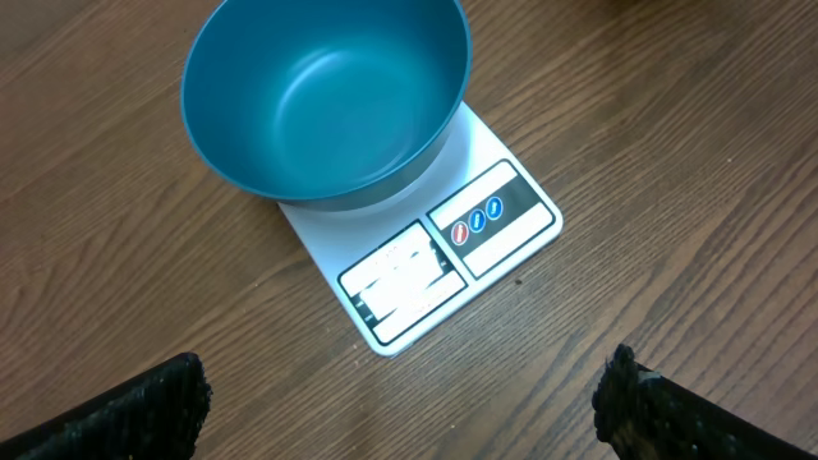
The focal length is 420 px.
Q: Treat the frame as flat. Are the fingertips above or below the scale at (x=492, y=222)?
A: below
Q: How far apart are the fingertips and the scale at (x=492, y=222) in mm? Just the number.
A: 192
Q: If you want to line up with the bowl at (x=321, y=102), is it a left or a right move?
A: left
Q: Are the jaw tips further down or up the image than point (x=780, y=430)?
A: up
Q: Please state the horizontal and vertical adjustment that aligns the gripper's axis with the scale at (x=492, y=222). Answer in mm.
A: right: 55 / down: 44
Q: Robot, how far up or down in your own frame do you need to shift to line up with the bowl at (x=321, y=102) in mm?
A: up: 24
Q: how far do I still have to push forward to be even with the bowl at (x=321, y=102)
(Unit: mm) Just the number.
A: 237
